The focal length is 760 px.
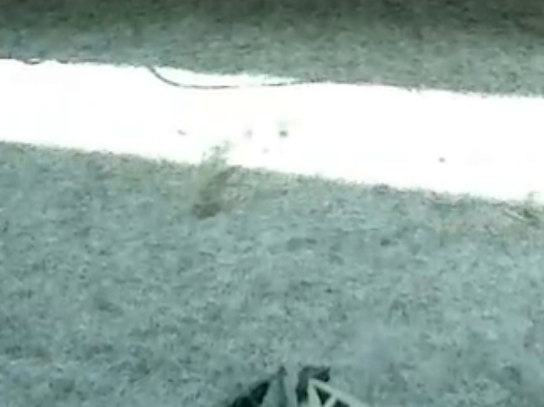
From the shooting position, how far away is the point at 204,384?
229 mm

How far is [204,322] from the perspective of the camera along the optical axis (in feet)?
0.806

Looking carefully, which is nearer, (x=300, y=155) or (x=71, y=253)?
(x=71, y=253)

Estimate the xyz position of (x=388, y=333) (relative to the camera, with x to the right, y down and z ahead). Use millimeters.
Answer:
(37, 42, 239)

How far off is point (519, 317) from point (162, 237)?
4.97 inches

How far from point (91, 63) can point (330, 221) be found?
0.465 feet

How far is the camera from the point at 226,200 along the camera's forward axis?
285 millimetres

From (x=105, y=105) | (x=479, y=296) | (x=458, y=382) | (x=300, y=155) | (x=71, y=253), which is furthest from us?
(x=105, y=105)

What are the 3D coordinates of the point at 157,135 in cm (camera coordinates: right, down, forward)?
(-4.6, -2.7, 31.3)

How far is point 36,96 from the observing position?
0.333m

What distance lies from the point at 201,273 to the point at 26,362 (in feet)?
0.202

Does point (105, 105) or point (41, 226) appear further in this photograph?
point (105, 105)

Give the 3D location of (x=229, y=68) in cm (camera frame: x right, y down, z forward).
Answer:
(-1.8, -5.9, 34.4)

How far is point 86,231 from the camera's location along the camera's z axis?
0.907ft

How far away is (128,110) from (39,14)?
89 mm

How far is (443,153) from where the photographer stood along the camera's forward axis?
0.985 feet

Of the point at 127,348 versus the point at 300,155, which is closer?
the point at 127,348

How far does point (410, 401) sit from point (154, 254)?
10.3 cm

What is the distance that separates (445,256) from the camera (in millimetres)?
261

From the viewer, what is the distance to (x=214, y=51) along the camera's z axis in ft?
1.160

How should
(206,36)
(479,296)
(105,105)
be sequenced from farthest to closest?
(206,36) > (105,105) > (479,296)

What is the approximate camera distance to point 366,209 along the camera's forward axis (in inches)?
11.00

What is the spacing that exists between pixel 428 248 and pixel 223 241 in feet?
0.239
